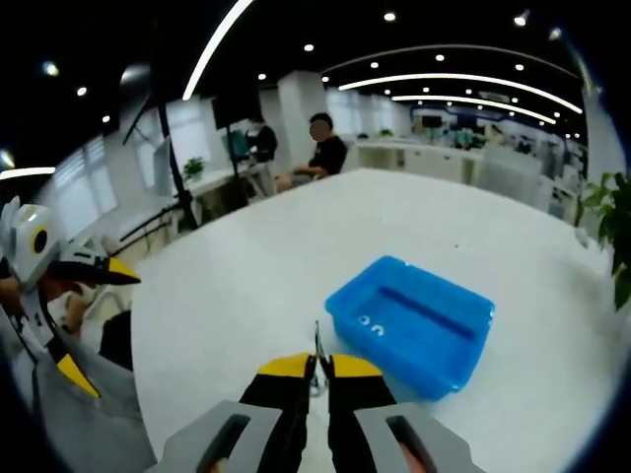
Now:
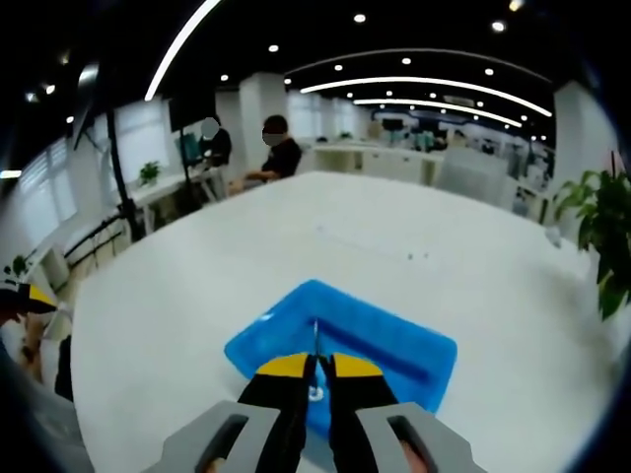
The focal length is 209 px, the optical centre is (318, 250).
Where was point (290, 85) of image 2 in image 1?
[328, 82]
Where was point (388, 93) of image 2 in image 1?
[425, 89]
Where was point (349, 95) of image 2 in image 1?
[387, 91]
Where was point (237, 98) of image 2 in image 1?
[276, 96]
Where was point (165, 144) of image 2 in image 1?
[207, 141]
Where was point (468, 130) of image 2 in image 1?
[505, 127]
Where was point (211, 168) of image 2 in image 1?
[258, 164]
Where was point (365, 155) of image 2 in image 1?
[406, 152]
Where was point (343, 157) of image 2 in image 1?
[385, 154]
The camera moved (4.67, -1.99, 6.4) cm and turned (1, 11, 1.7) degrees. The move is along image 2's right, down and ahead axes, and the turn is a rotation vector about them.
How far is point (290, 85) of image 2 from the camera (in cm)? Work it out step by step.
In image 1: (328, 82)
Lens distortion: too large to triangulate
Estimated depth ≈ 369.0 cm
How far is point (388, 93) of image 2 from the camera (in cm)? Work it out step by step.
In image 1: (425, 89)
Lens distortion: too large to triangulate
Estimated depth ≈ 394.8 cm
